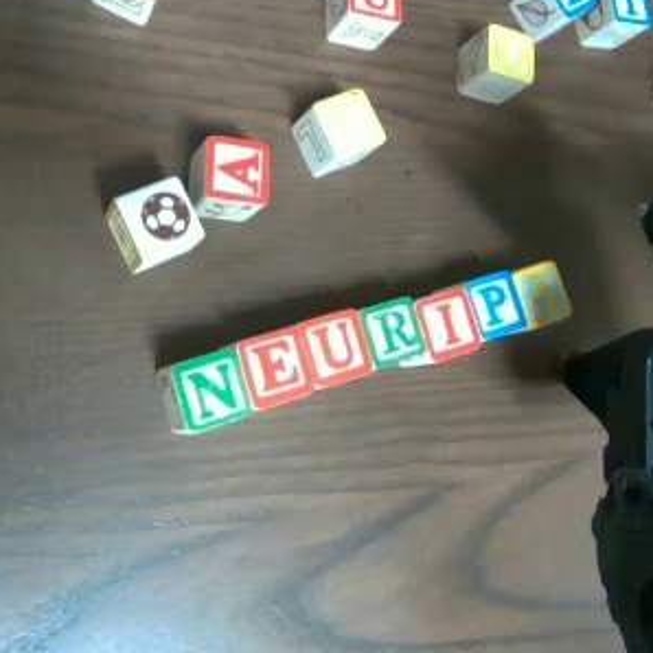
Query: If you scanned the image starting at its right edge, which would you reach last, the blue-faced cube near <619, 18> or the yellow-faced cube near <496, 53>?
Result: The yellow-faced cube
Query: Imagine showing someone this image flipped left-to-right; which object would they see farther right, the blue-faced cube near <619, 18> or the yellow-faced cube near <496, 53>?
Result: The yellow-faced cube
